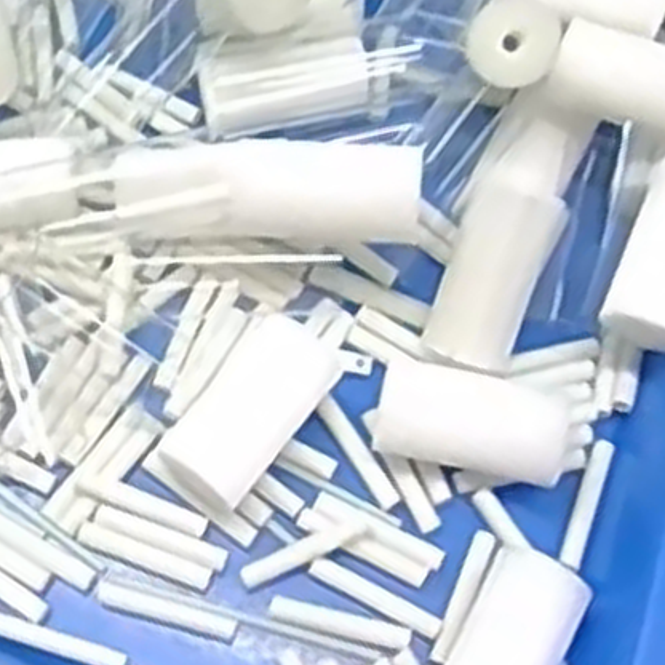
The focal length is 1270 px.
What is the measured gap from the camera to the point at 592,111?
0.976 ft

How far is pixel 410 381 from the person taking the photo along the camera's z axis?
27.6 centimetres

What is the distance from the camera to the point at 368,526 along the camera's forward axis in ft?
0.903

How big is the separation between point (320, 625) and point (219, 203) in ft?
0.309

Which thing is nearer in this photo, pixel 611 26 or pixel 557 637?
pixel 557 637

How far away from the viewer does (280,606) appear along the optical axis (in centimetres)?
27.2

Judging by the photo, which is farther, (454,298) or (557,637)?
(454,298)

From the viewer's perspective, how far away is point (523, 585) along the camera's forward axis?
0.258 metres

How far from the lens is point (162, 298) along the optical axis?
29.8 cm

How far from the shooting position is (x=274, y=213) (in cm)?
27.7

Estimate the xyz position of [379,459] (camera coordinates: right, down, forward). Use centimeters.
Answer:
(1.0, 2.8, 28.4)

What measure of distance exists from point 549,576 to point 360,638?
42mm

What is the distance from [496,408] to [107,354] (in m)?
0.088

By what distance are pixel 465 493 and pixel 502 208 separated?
0.064 meters

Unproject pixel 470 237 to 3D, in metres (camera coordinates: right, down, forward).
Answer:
(0.030, -0.021, 0.281)

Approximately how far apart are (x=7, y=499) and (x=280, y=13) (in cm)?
12.4

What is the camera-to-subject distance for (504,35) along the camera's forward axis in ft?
0.912

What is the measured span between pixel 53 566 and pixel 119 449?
29 mm

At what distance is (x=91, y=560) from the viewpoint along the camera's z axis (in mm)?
275

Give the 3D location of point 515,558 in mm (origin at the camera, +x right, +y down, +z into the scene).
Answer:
(37, 46, 261)
